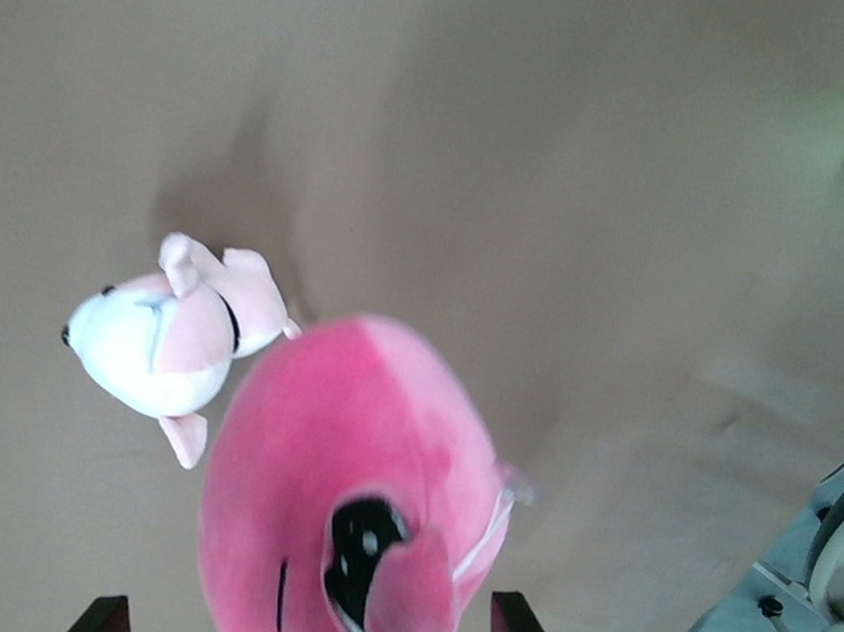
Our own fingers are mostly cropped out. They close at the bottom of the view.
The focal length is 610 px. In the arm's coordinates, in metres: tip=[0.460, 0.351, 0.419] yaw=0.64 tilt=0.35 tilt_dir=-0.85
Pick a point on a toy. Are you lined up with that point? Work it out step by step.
Toy: pixel (317, 475)
Where the gripper would land: (312, 513)
Error right in the picture: about 0.002 m
Error up in the picture: about 0.007 m
Picture right, in the arm's axes = (cos(yaw), sin(yaw)) = (cos(0.64), sin(0.64)) = (0.802, 0.597)
Picture up, in the arm's axes = (-sin(yaw), cos(yaw)) = (-0.597, 0.802)
Move = error right * picture right + error up * picture up = 0.002 * (0.802, 0.597) + 0.007 * (-0.597, 0.802) = (-0.003, 0.007) m
Goal = tip + move = (0.460, 0.351) + (-0.003, 0.007) = (0.457, 0.358) m
Length of the move = sqrt((-0.003)^2 + 0.007^2) = 0.008 m
Lined up (within 0.02 m)? 0.008 < 0.02, so yes
